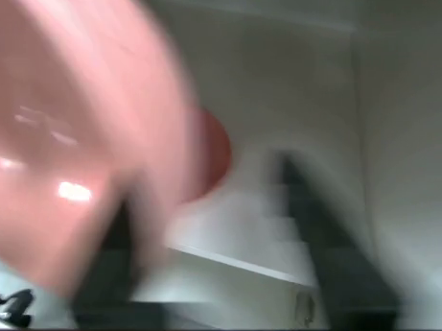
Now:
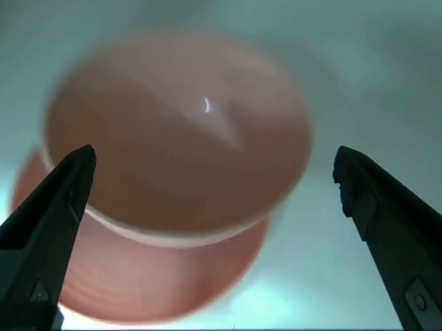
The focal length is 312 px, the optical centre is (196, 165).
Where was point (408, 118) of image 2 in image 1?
[306, 106]
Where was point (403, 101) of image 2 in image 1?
[303, 97]
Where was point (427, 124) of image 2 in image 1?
[316, 108]
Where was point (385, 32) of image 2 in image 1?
[294, 58]
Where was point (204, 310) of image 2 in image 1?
[204, 204]
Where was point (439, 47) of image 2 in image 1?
[325, 66]
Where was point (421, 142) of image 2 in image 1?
[312, 118]
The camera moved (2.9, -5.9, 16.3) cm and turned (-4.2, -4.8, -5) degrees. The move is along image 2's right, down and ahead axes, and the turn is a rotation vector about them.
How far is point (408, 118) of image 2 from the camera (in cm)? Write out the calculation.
In image 1: (306, 106)
Lens distortion: small
With the camera's turn undone = (306, 106) rotated by (4.2, 4.8, 5) degrees = (344, 91)
Shift in x = 344 - 408 = -64 px
Pixels from centre = 344 - 196 = 148 px
Depth = (focal length * move right - pixels from centre * move ahead) / shift = (312 * 2.9 - 148 * 16.3) / (-64) = (904.8 - 2412.4) / (-64) = -1507.6 / (-64) = 23.6 cm
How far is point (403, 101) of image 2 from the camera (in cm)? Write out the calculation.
In image 1: (303, 97)
Lens distortion: small
With the camera's turn undone = (303, 97) rotated by (4.2, 4.8, 5) degrees = (342, 81)
Shift in x = 342 - 403 = -61 px
Pixels from centre = 342 - 196 = 146 px
Depth = (focal length * move right - pixels from centre * move ahead) / shift = (312 * 2.9 - 146 * 16.3) / (-61) = (904.8 - 2379.8) / (-61) = -1475 / (-61) = 24.2 cm
